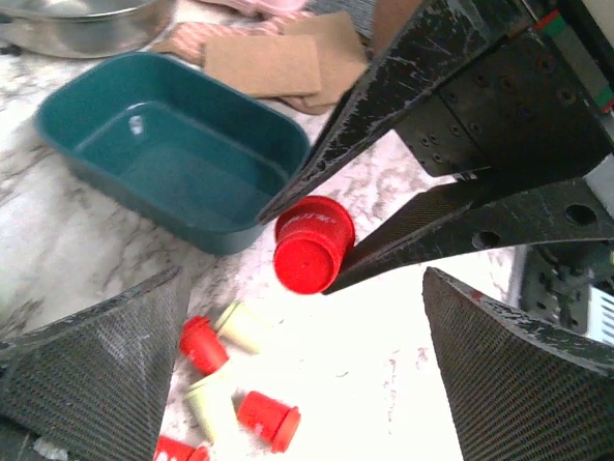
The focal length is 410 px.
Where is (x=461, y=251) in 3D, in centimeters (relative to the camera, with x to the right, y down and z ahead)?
(5.6, 0.8, 14.7)

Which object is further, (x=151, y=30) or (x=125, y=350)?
(x=151, y=30)

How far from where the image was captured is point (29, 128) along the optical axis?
436mm

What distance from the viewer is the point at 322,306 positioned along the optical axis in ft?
1.260

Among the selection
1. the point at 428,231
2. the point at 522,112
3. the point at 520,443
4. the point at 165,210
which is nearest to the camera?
the point at 520,443

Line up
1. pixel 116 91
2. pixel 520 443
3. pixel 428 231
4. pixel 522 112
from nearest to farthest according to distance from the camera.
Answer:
pixel 520 443, pixel 522 112, pixel 428 231, pixel 116 91

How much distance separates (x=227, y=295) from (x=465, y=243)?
0.269m

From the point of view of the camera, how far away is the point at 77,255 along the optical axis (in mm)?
369

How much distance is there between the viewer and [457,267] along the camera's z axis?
433mm

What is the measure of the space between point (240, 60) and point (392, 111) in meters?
0.449

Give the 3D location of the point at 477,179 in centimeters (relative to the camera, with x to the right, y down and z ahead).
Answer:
(6.6, -1.9, 15.5)

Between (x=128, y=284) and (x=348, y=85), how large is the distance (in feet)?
1.183

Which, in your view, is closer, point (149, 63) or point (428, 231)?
point (428, 231)

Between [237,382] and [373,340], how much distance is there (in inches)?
5.00

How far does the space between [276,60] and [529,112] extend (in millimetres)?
463

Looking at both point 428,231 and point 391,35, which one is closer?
point 428,231

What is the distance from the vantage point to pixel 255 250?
1.328ft

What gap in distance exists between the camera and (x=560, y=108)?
0.368ft

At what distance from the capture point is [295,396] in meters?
0.336

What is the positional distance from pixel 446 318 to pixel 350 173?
0.372m

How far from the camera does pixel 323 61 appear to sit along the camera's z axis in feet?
1.779

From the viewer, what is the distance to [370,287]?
40.3cm

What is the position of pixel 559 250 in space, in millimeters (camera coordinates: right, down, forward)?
(279, 22, 443)
